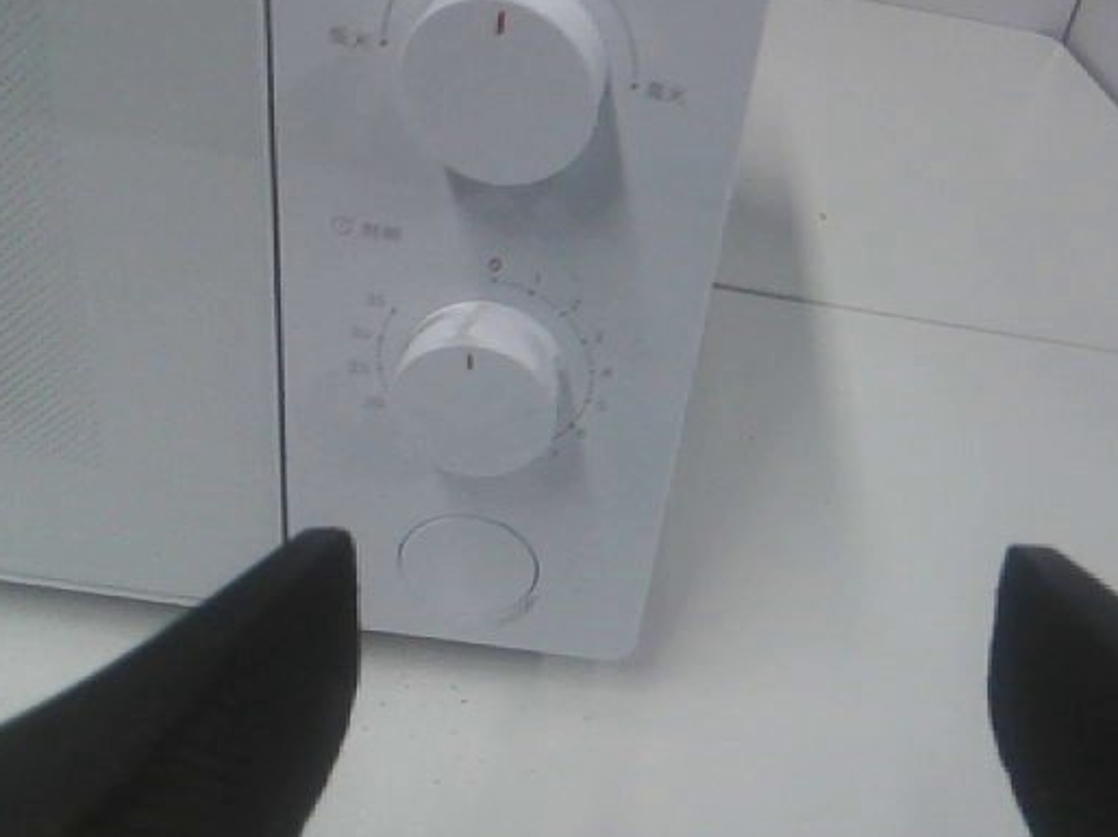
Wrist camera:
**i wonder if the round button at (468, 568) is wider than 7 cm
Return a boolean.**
false

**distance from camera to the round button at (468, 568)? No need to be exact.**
approx. 0.27 m

